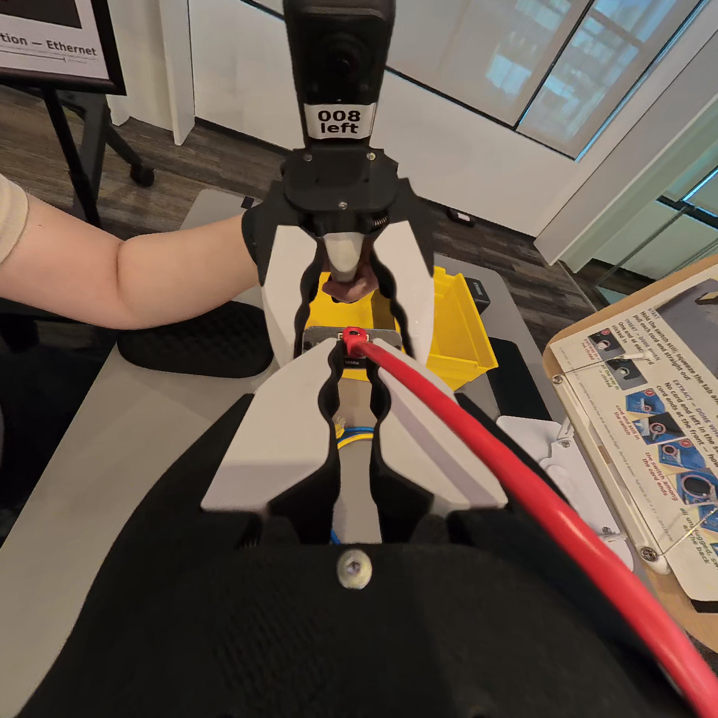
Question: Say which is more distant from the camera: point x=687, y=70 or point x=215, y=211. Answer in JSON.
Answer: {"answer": "point x=687, y=70"}

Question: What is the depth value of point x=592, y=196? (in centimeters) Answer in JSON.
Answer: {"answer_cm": 274}

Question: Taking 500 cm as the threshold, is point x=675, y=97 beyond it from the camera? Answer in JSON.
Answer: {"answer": false}

